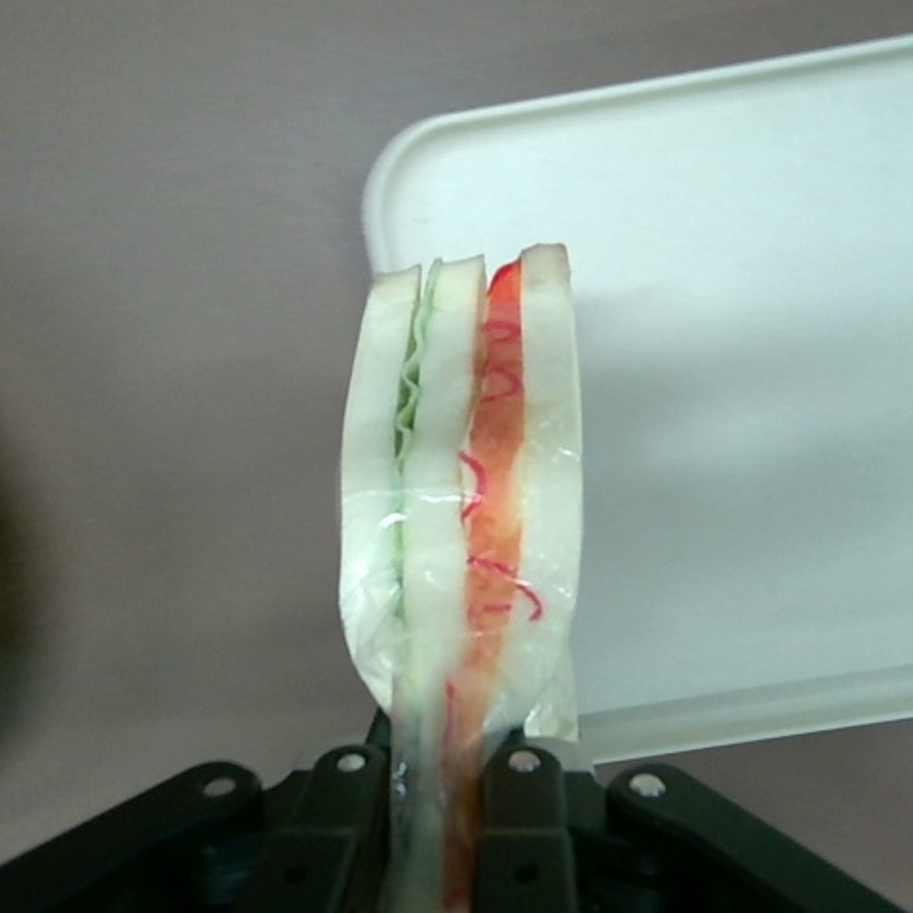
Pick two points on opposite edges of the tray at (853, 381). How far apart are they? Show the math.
Real size ≈ 27.3 cm
Edges: (733, 67), (831, 727)
Size in the image = √((831 - 733)² + (727 - 67)²) = 667 px
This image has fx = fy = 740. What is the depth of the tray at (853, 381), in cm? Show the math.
Depth = focal length × real size / size in the image = 740 × 27.3 / 667 = 30.3 cm
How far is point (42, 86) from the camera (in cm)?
25.9
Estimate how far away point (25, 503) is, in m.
0.298
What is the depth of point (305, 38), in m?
0.255
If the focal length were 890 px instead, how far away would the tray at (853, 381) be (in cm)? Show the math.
Depth = focal length × real size / size in the image = 890 × 27.3 / 667 = 36.4 cm
